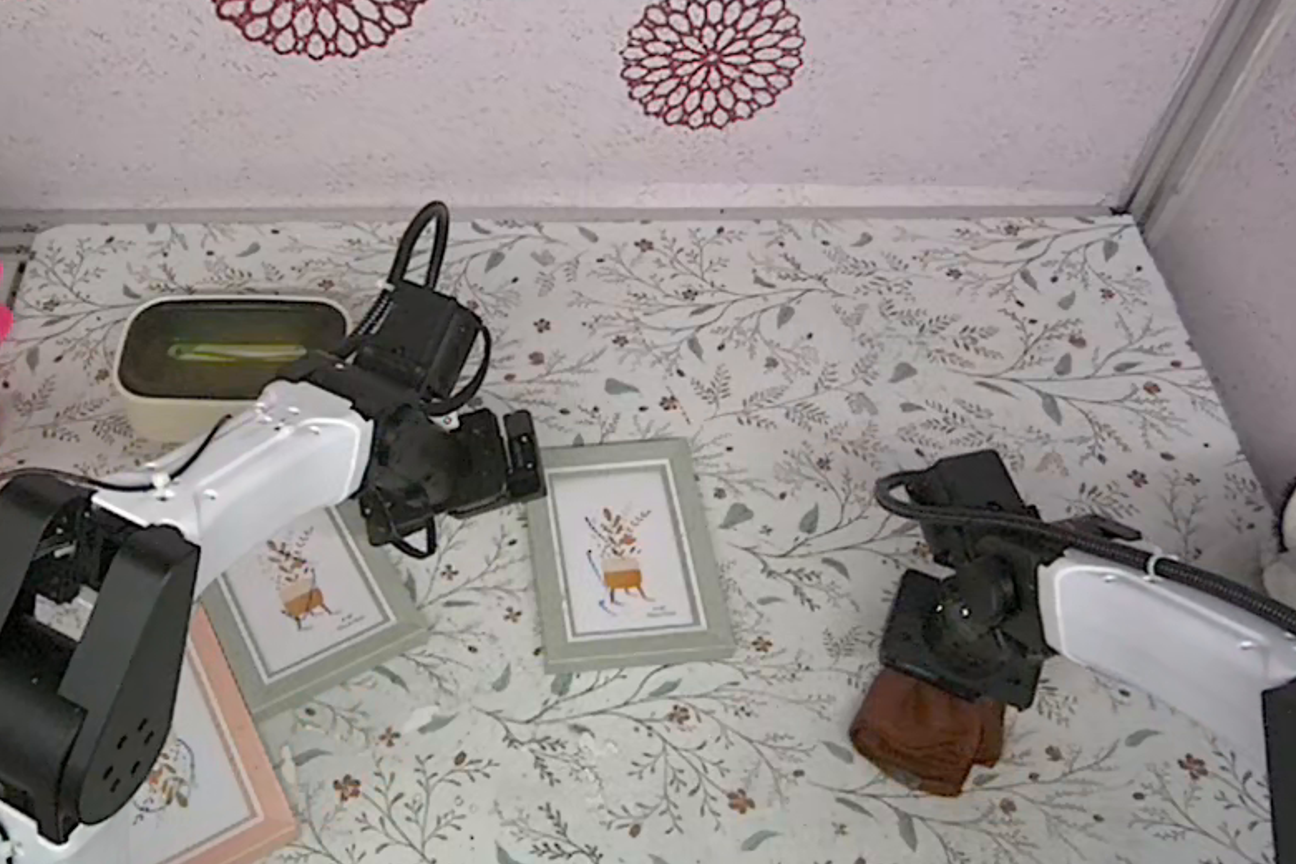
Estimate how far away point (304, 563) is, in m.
0.986
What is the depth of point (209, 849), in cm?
83.9
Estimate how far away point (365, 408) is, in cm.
68.3
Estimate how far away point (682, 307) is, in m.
1.174
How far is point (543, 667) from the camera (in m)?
0.936
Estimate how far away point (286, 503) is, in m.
0.636
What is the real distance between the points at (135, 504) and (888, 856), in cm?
59.9
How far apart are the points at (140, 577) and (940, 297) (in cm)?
89.2
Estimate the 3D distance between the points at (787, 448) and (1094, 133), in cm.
47.2
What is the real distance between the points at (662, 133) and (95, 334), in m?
0.577
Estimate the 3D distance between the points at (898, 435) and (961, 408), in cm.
6.9
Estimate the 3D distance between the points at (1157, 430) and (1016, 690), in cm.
37.6
